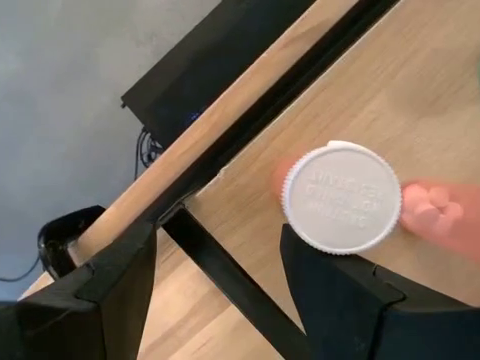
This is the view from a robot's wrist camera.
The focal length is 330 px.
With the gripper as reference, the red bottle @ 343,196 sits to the right.
